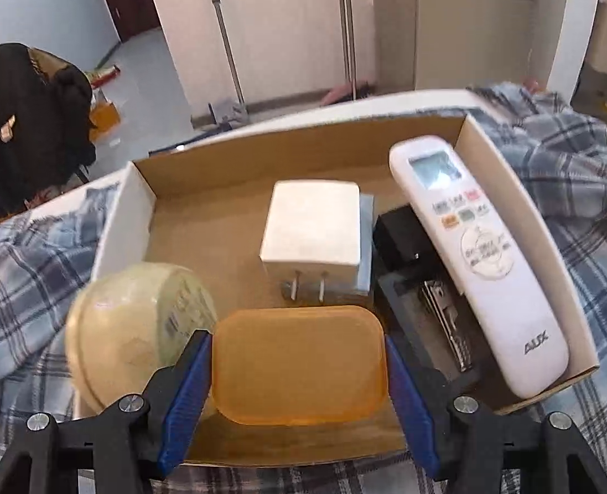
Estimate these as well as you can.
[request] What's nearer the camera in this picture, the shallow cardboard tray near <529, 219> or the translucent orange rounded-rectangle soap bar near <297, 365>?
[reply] the translucent orange rounded-rectangle soap bar
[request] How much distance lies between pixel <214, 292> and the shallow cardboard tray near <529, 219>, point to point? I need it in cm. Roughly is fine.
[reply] 18 cm
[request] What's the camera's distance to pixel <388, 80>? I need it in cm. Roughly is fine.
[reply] 135 cm
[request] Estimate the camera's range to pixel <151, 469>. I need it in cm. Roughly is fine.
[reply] 6 cm
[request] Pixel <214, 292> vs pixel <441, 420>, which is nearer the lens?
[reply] pixel <441, 420>
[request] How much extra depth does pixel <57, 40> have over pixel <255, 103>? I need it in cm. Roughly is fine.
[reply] 37 cm
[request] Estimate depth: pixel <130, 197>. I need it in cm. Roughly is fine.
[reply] 20 cm
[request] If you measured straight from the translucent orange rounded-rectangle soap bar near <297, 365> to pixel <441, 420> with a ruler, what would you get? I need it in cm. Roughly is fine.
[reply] 5 cm
